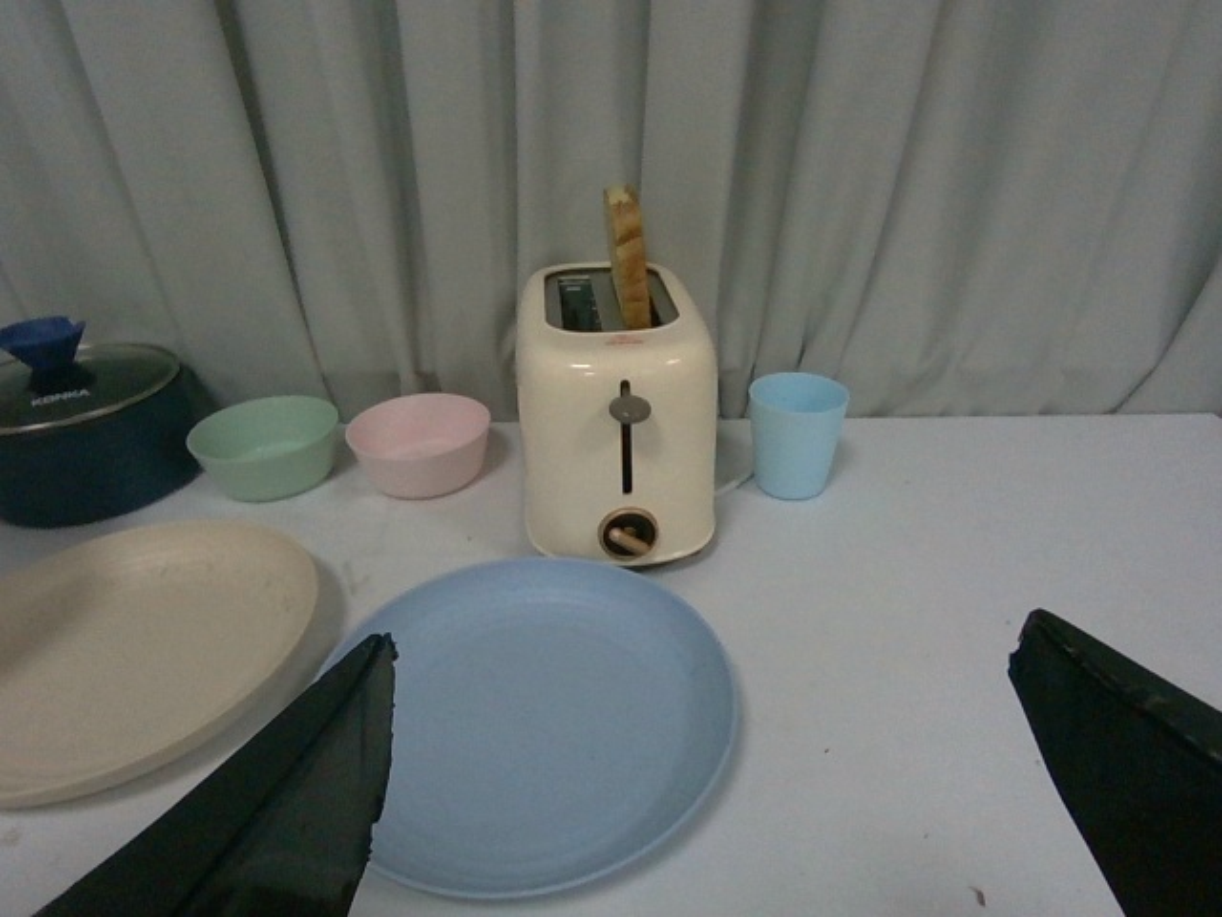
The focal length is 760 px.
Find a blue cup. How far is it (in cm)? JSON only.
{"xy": [795, 411], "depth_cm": 57.2}
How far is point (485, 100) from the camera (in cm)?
56.3
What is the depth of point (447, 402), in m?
0.685
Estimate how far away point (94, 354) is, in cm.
65.0
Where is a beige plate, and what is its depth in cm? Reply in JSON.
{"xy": [142, 635], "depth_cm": 48.5}
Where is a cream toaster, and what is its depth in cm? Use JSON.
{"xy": [617, 402], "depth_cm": 45.4}
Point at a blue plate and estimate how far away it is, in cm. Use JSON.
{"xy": [566, 705], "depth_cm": 42.7}
